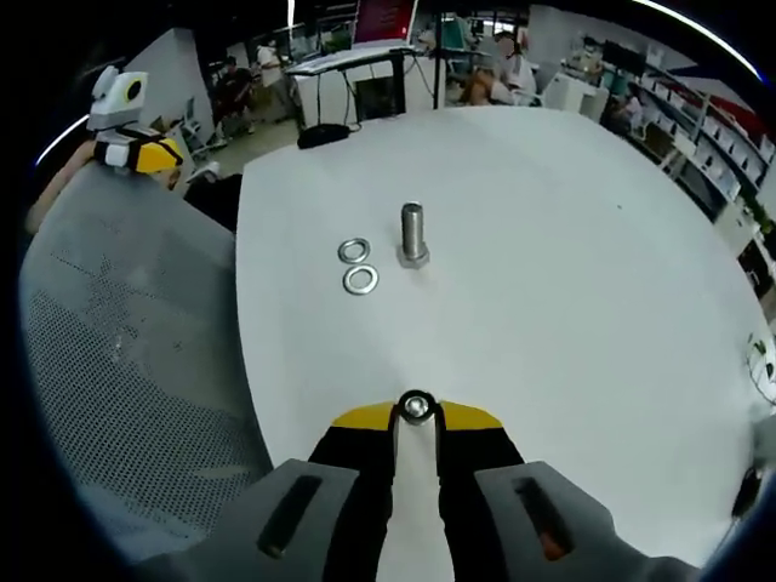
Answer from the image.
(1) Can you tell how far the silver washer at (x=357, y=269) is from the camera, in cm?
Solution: 26 cm
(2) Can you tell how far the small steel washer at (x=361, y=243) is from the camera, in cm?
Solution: 28 cm
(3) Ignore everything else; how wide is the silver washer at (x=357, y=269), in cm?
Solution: 3 cm
